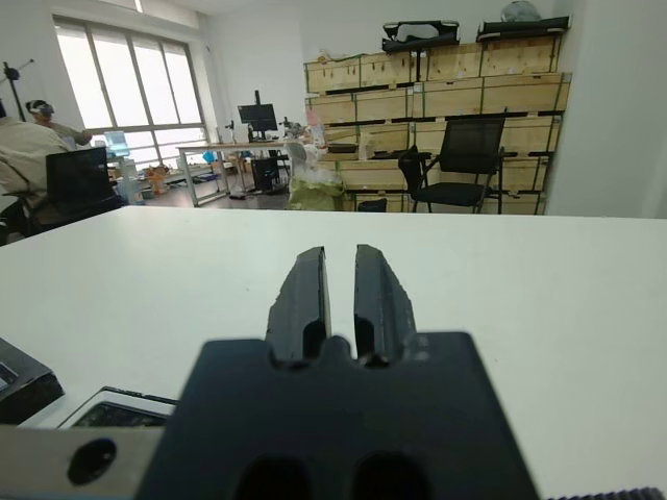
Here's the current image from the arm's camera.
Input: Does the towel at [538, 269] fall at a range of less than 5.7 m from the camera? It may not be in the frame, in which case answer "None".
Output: None
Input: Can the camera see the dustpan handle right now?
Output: No.
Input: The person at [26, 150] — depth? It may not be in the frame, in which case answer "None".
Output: 1.81 m.
